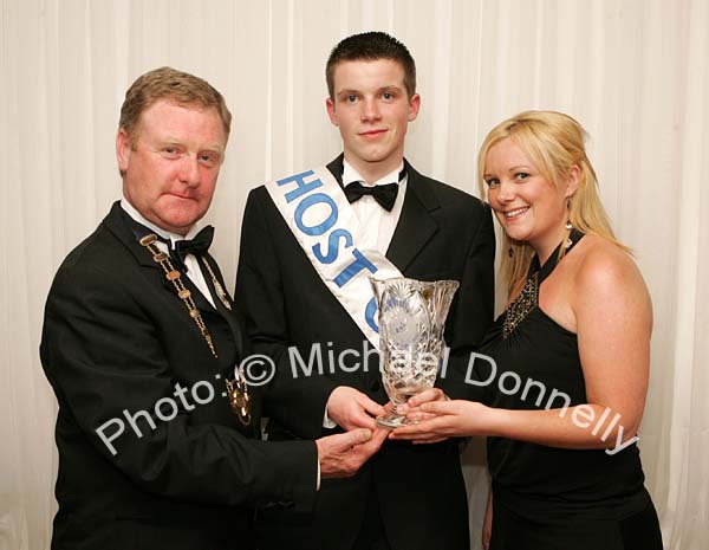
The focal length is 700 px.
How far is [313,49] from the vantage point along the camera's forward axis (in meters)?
2.31

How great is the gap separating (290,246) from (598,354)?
83 centimetres

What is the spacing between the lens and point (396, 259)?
1.83 metres

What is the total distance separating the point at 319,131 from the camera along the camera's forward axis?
2363 millimetres

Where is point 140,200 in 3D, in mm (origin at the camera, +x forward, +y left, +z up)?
(1557, 477, 165)

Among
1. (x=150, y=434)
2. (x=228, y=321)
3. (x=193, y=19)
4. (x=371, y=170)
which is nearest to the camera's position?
(x=150, y=434)

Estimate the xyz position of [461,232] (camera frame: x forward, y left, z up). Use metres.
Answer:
(1.88, -0.29, 0.11)

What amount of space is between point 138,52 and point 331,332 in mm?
1217

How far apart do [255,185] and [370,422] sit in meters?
1.07

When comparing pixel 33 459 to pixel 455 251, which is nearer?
pixel 455 251

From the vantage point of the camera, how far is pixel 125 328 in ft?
4.54

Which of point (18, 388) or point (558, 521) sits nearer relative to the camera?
point (558, 521)

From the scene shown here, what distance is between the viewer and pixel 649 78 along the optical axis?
231 cm

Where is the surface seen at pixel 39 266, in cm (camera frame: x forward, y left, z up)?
(241, 108, 3)

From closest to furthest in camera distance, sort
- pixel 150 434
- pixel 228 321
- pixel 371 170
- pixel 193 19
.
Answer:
1. pixel 150 434
2. pixel 228 321
3. pixel 371 170
4. pixel 193 19

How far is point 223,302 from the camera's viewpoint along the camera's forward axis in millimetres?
1722

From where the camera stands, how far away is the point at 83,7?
91.4 inches

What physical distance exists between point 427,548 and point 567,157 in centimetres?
103

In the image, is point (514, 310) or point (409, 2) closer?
point (514, 310)

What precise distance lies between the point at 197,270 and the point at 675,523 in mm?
1832

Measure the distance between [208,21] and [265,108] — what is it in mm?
336

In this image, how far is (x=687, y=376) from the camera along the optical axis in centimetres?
235

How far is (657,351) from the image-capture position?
2391mm
